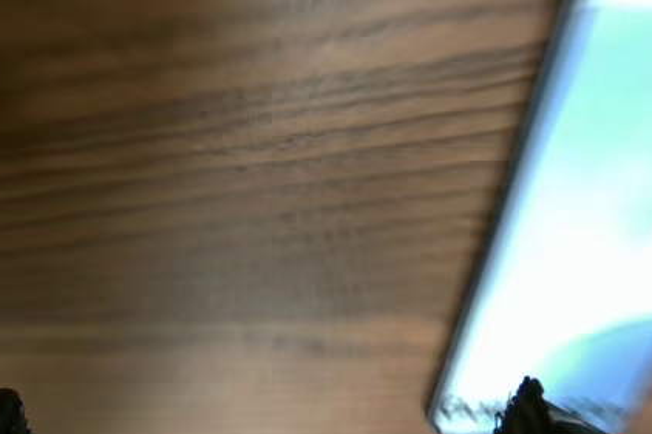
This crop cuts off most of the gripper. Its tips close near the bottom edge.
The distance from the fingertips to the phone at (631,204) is 0.121 metres.
